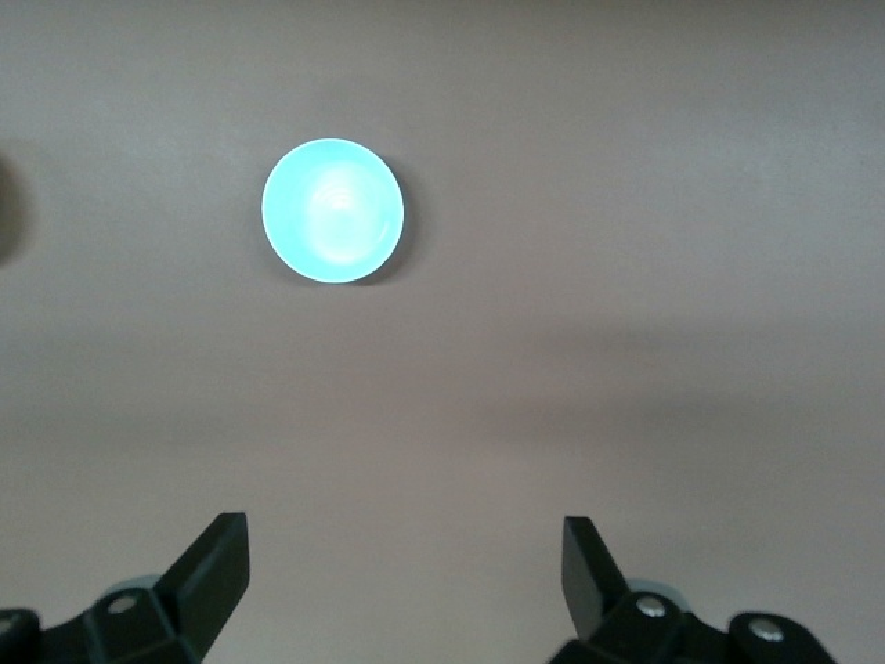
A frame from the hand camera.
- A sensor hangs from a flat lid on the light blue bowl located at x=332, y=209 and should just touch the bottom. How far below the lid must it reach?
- 3.0 centimetres.
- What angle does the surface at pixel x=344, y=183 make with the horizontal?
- 7°.
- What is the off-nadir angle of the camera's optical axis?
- 10°.
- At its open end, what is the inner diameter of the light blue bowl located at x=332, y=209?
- 11.2 centimetres.
